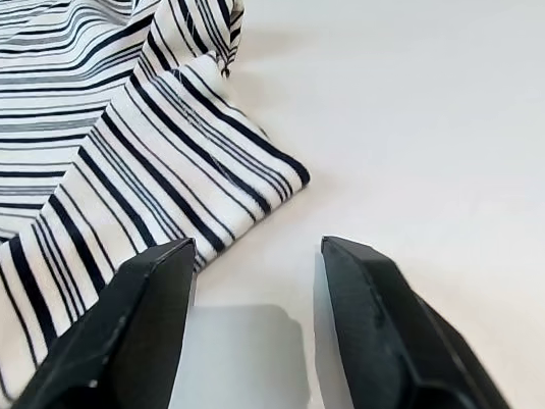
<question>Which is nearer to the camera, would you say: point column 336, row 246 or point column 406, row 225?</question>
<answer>The closer one is point column 336, row 246.</answer>
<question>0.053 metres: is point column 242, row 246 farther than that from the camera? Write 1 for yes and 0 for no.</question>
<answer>1</answer>
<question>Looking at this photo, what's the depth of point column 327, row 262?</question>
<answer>Somewhere near 0.095 metres.</answer>
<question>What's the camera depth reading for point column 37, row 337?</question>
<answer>Around 0.094 metres.</answer>
